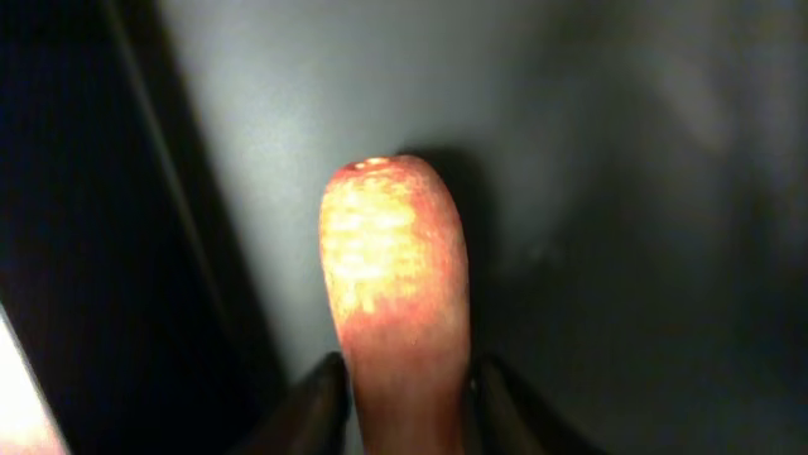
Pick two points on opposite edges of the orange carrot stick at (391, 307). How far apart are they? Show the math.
Real size ≈ 2.7 cm
Edge pixels: (330, 311), (468, 302)
Size in the image = √((468 - 330)² + (311 - 302)²) = 138 px
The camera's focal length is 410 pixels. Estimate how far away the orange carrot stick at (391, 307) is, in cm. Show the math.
Depth = focal length · real size / size in the image = 410 · 2.7 / 138 = 8.0 cm
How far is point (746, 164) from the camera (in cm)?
9.8
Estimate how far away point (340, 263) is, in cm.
7.7
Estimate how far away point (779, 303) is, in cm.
10.6
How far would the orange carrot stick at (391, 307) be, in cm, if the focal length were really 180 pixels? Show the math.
Depth = focal length · real size / size in the image = 180 · 2.7 / 138 = 3.5 cm
